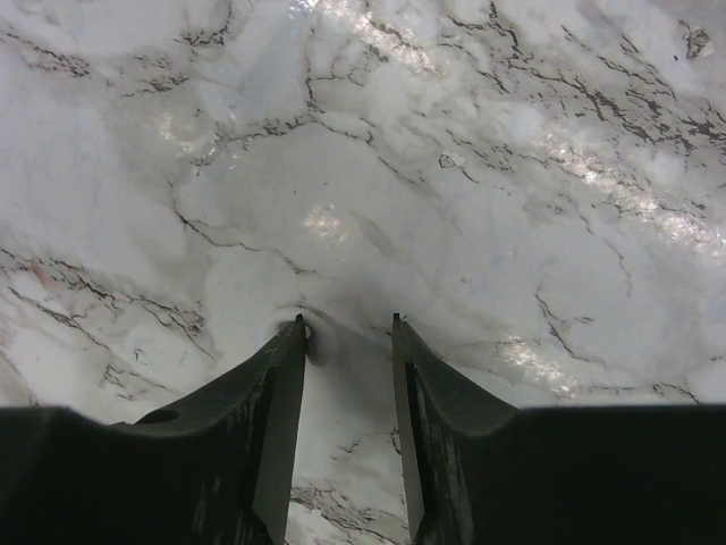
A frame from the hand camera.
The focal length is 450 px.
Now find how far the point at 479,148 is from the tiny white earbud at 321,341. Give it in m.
I get 0.084 m.

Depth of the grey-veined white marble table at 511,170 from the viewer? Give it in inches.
I'd estimate 5.2 in.

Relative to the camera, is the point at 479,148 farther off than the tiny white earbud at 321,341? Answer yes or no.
No.

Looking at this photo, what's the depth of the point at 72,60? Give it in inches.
Somewhere near 5.8 in.

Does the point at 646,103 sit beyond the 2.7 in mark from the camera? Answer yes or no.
Yes.

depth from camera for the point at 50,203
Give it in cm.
Looks like 16.5 cm.

